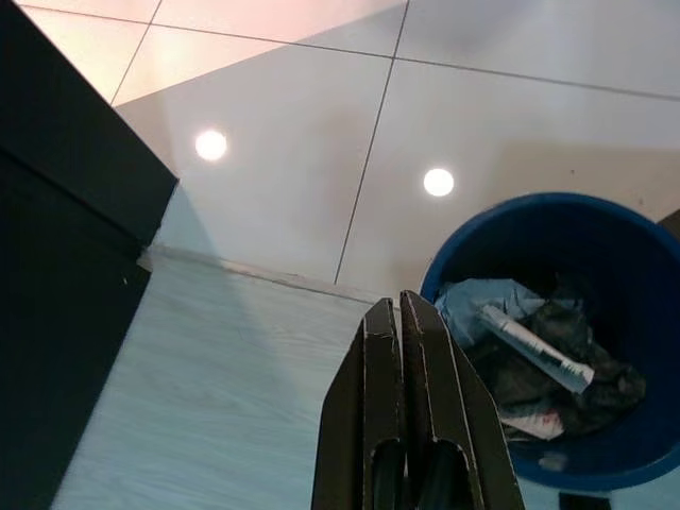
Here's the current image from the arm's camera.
3D distance between the point at 241,30 and the pale wood floor at 224,394: 752 mm.
farther target (the pale wood floor at 224,394, the point at 149,122): The point at 149,122.
the point at 329,117 z distance from camera: 852 mm.
the point at 158,383 depth value: 699 mm.
the point at 376,66 depth (from camera): 883 mm.
depth to the point at 241,30: 938 mm.
